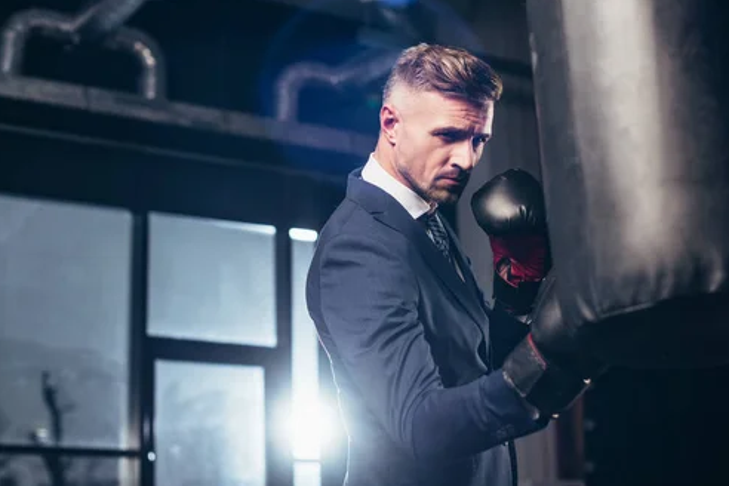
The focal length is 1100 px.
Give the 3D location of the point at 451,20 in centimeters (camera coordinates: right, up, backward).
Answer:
(48, 124, -616)

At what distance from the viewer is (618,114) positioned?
134 centimetres

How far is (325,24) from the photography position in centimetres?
619

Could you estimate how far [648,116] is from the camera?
132 cm

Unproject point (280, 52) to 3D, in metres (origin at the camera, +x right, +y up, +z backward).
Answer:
(-0.45, 1.03, -5.98)

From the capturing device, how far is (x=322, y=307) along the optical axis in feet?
5.26

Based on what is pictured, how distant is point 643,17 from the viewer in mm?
1361

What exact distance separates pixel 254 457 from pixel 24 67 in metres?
2.16

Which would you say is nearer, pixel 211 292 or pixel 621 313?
pixel 621 313

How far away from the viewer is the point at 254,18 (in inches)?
234

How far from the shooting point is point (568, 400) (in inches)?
55.2

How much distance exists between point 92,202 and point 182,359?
34.2 inches

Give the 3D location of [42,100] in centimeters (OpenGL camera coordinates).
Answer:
(-144, 64, -491)

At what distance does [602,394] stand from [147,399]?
2.47 meters

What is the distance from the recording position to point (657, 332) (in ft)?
4.40

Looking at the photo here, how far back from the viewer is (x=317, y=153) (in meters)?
5.76

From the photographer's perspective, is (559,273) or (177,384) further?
(177,384)

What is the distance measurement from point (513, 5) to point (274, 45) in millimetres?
1441

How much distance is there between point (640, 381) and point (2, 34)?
3719mm

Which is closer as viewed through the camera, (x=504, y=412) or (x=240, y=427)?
(x=504, y=412)

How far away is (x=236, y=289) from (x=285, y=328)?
13.2 inches
